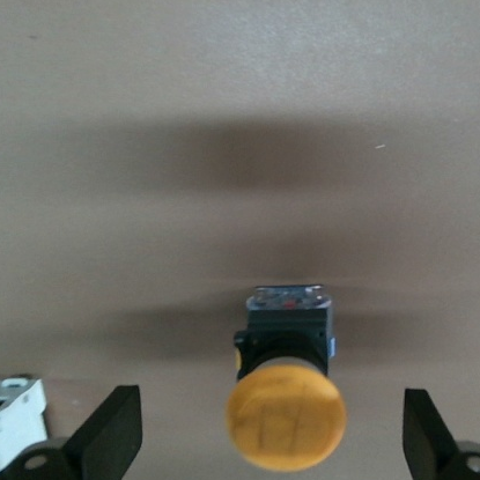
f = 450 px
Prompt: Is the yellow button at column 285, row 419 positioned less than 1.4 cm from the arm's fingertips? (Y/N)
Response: N

